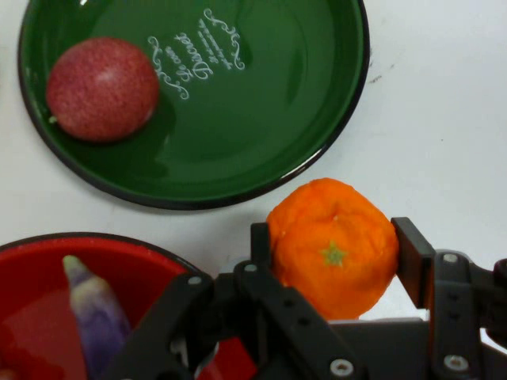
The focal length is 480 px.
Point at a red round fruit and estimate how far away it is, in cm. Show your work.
Location: (101, 88)
Opposite edges: (54, 117), (150, 62)
Apparent span = √((150 − 54)² + (117 − 62)²) = 111 px
Physical span ≈ 6.4 cm
Depth = focal length × physical span ÷ apparent span = 480 × 6.4 ÷ 111 = 27.7 cm
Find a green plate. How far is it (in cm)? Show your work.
Location: (277, 119)
Opposite edges: (25, 105), (356, 105)
Apparent span = 356 − 25 = 331 px
Physical span ≈ 20.0 cm
Depth = focal length × physical span ÷ apparent span = 480 × 20.0 ÷ 331 = 29.0 cm
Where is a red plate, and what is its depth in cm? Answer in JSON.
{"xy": [47, 260], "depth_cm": 26.9}
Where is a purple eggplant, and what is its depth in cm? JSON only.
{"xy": [97, 317], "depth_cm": 25.3}
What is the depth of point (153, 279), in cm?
26.8
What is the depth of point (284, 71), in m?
0.326
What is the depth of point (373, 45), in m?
0.335
